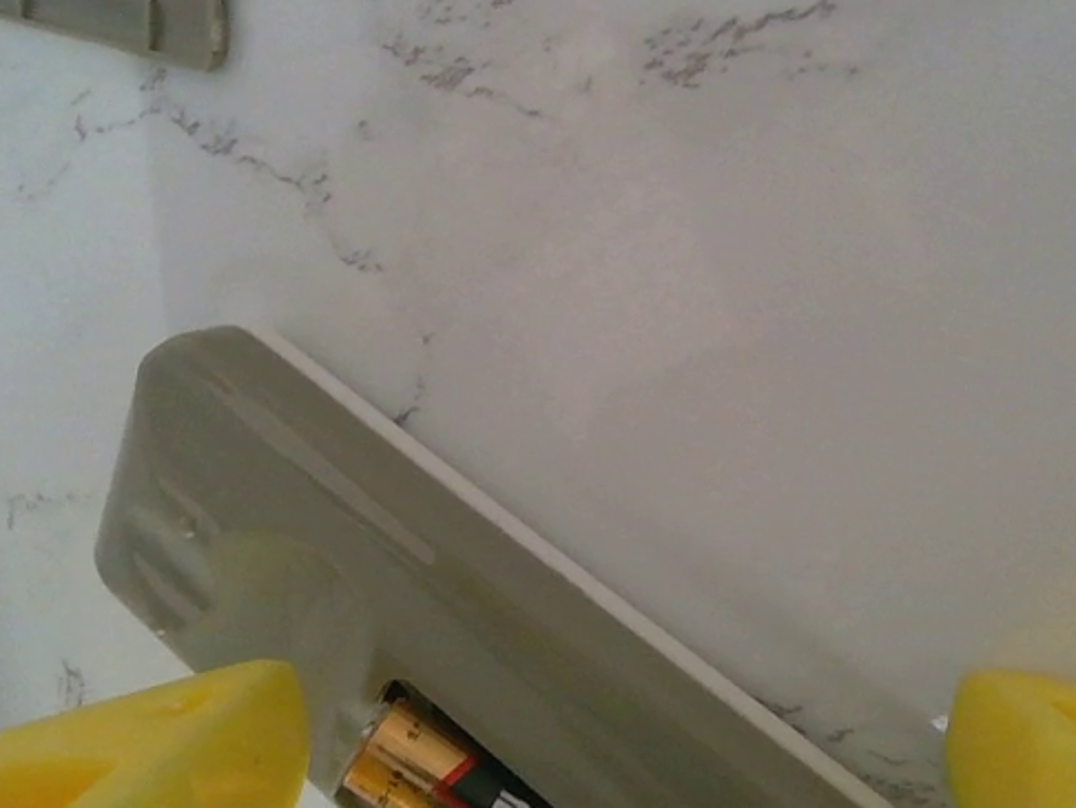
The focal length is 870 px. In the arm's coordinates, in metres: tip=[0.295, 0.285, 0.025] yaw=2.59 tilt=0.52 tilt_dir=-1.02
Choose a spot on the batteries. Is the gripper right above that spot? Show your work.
Batteries: pixel (472, 800)
Where the gripper would land: (631, 711)
Gap right in the picture ~ -0.013 m
Gap up in the picture ~ -0.008 m
Picture right, in the arm's axes = (cos(yaw), sin(yaw)) = (cos(2.59), sin(2.59)) = (-0.852, 0.524)
Picture up, in the arm's axes = (-sin(yaw), cos(yaw)) = (-0.524, -0.852)
Move = gap right * picture right + gap up * picture up = -0.013 * (-0.852, 0.524) + (-0.008) * (-0.524, -0.852) = (0.015, 0.000) m
Goal = tip + move = (0.295, 0.285) + (0.015, 0.000) = (0.310, 0.285) m
Distance to move = sqrt(0.015**2 + 0.000**2) = 0.015 m
Lined up (within 0.02 m)? 0.015 < 0.02, so yes
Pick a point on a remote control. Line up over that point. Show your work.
Remote control: pixel (361, 523)
Where the gripper would land: (631, 711)
Gap right in the picture ~ -0.034 m
Gap up in the picture ~ 0.017 m
Picture right, in the arm's axes = (cos(yaw), sin(yaw)) = (cos(2.59), sin(2.59)) = (-0.852, 0.524)
Picture up, in the arm's axes = (-sin(yaw), cos(yaw)) = (-0.524, -0.852)
Move = gap right * picture right + gap up * picture up = -0.034 * (-0.852, 0.524) + 0.017 * (-0.524, -0.852) = (0.020, -0.032) m
Goal = tip + move = (0.295, 0.285) + (0.020, -0.032) = (0.315, 0.253) m
Distance to move = sqrt(0.020**2 + (-0.032)**2) = 0.038 m
Lined up before the move (within 0.02 m)? 0.038 >= 0.02, so no
